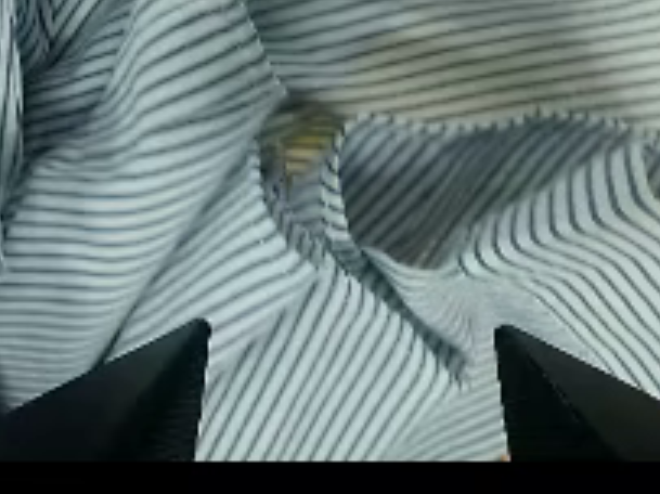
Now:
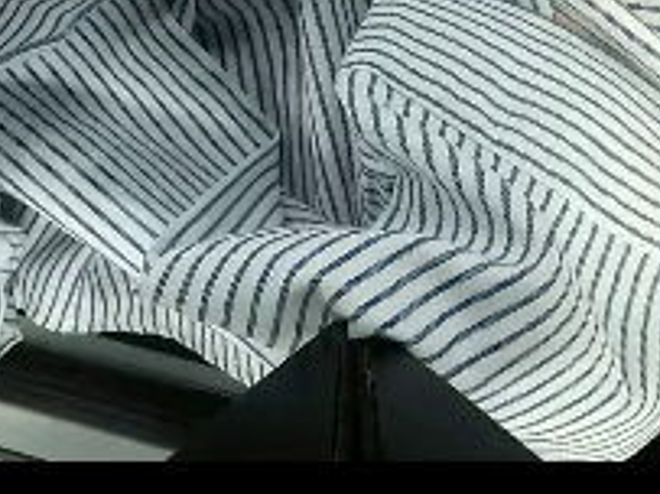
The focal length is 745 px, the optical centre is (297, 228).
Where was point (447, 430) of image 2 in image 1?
on the gripper
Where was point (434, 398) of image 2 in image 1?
on the gripper
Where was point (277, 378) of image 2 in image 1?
on the gripper
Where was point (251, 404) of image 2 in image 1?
on the gripper
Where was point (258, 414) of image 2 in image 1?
on the gripper
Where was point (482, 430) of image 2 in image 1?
on the gripper
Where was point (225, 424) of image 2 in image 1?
on the gripper
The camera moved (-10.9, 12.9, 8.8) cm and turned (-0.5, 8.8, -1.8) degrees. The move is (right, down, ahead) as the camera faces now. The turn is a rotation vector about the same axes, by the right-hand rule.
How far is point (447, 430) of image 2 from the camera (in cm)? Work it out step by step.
In image 1: it moves with the camera, so can't triangulate
Estimated depth ≈ 10.9 cm
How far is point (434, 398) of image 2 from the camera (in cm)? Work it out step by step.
In image 1: it moves with the camera, so can't triangulate
Estimated depth ≈ 12.2 cm
